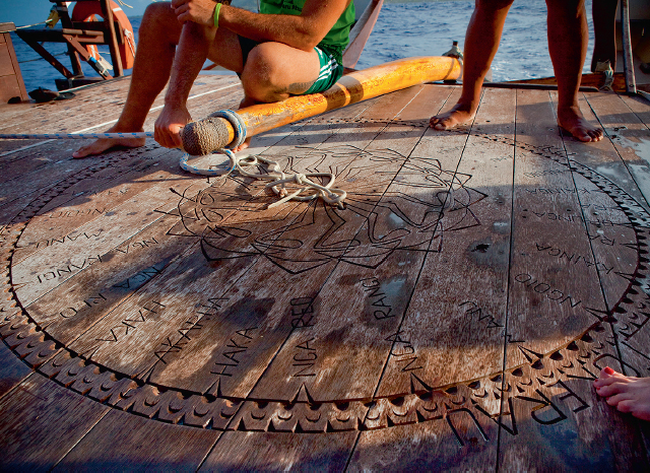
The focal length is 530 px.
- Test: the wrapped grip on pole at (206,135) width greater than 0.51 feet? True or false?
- False.
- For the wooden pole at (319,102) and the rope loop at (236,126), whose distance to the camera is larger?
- The wooden pole is farther.
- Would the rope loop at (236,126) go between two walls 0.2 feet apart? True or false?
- False.
